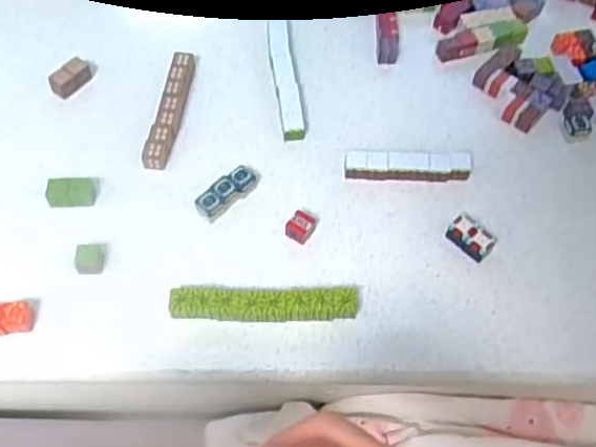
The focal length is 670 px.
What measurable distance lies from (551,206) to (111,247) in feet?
1.41

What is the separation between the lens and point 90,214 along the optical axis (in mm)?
651

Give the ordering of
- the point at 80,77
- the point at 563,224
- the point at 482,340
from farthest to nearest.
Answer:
1. the point at 80,77
2. the point at 563,224
3. the point at 482,340

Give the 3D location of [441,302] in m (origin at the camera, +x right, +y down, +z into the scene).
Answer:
(0.129, 0.071, 0.608)

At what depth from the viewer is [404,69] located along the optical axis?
0.77 m

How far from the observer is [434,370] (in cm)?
57.4

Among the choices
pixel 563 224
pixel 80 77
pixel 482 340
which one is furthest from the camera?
pixel 80 77

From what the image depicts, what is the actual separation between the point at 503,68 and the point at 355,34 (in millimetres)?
174

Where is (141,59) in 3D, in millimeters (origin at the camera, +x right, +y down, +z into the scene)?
(-179, -188, 763)

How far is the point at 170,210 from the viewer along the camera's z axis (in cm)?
65.5

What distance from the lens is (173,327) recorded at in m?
0.60

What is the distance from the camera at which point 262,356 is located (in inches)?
22.68

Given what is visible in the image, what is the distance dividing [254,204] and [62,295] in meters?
0.20

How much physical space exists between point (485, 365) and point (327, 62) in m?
0.38

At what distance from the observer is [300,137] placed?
698 millimetres

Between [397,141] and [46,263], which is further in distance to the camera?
[397,141]

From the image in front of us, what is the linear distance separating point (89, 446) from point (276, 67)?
52.3cm

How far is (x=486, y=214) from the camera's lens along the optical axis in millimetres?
657

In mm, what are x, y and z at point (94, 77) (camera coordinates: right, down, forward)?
(-228, -164, 750)

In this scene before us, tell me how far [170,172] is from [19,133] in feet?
0.57

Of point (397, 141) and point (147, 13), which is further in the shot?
point (147, 13)

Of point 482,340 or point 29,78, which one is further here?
point 29,78

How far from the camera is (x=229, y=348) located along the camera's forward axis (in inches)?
22.89
